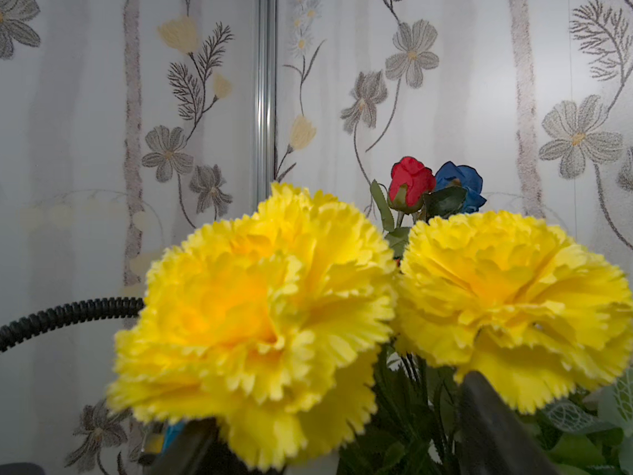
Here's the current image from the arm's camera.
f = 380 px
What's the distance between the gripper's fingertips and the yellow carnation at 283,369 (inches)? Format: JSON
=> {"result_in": 1.2}
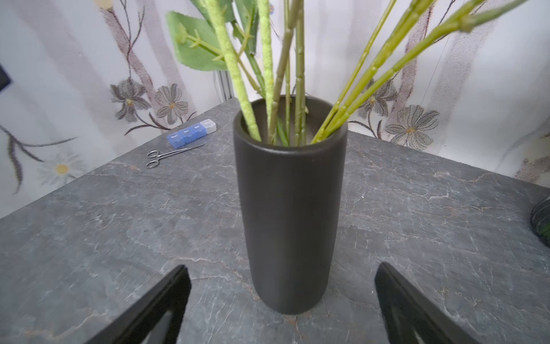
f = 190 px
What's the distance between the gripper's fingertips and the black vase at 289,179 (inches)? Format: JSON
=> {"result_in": 1.8}
